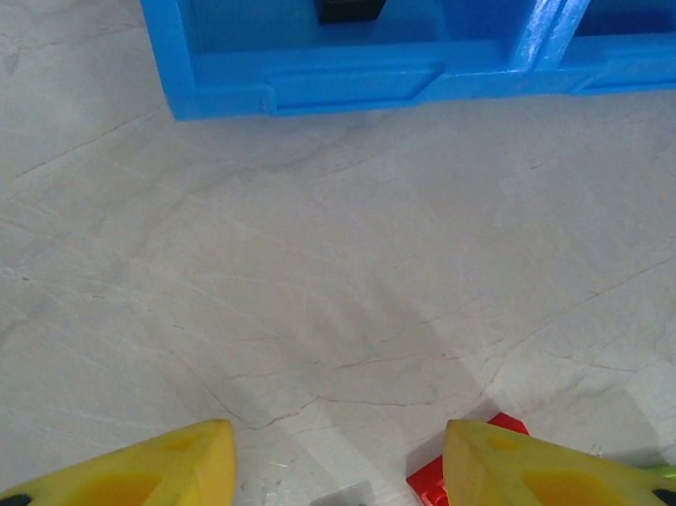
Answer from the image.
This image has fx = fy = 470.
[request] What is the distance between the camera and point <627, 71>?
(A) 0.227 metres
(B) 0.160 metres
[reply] A
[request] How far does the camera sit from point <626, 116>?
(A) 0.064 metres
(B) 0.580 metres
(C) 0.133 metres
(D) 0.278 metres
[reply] D
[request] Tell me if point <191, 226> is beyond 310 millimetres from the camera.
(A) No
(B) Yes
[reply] A
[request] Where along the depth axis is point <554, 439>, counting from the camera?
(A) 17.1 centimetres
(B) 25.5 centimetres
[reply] B
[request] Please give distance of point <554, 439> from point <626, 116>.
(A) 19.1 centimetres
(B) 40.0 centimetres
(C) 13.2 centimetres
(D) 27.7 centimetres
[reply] A
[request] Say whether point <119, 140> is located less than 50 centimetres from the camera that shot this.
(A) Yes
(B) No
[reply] A
